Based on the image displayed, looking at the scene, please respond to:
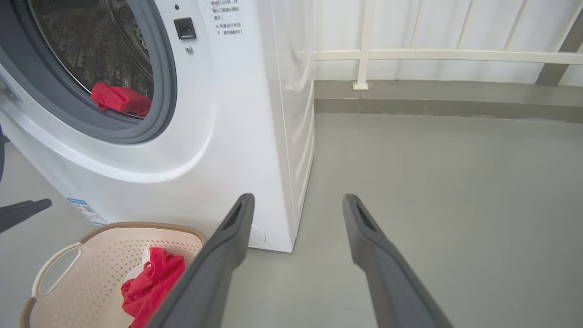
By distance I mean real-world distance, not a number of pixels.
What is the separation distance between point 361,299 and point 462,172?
0.56 meters

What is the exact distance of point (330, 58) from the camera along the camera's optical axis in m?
1.07

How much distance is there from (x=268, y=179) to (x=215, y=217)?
0.599 feet

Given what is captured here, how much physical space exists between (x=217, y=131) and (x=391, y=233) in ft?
1.60

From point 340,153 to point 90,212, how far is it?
801 millimetres

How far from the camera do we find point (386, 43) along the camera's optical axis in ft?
3.40

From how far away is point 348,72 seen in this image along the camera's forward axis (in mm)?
1166

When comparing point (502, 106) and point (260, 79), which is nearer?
point (260, 79)

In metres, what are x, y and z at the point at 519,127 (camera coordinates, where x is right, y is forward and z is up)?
(0.942, 0.881, 0.227)

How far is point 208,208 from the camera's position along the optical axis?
0.46 meters

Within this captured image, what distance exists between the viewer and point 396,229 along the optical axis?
1.907ft

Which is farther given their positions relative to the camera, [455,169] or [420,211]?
[455,169]

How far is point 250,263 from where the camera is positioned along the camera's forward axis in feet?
1.79

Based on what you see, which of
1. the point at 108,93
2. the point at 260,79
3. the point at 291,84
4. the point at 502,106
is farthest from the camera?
the point at 502,106

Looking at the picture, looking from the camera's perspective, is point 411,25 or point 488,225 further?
point 411,25

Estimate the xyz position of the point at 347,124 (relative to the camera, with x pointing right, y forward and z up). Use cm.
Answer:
(25.6, 101.3, 26.3)

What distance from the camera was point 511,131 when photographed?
0.87 meters

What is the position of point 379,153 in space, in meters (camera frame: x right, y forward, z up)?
(0.331, 0.833, 0.109)

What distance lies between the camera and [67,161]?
1.488ft

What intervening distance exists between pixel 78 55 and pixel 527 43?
5.192 ft

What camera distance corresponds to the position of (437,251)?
52.5 centimetres

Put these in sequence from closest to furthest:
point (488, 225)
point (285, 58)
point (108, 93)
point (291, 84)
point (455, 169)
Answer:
point (285, 58)
point (291, 84)
point (108, 93)
point (488, 225)
point (455, 169)

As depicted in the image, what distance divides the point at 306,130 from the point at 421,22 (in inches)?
32.94
